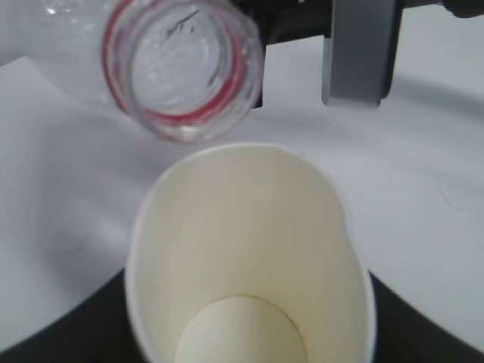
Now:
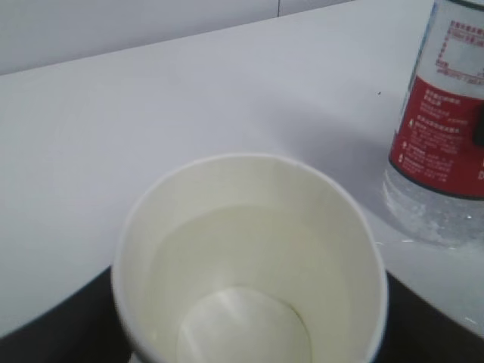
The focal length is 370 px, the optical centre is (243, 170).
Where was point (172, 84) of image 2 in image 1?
out of view
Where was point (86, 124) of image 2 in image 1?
out of view
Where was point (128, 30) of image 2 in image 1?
out of view
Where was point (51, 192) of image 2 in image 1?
out of view
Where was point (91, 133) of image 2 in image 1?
out of view
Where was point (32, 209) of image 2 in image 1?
out of view
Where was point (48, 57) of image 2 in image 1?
out of view
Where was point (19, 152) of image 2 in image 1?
out of view
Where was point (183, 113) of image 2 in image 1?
out of view
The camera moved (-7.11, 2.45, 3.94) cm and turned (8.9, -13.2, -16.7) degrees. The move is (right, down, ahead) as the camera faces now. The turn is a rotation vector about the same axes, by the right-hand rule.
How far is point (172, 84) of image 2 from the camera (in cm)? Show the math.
Match in image 1: out of view, so can't triangulate
Depth by eye: about 34.1 cm
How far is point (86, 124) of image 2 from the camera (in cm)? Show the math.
Match in image 1: out of view, so can't triangulate
Depth by eye: about 27.6 cm
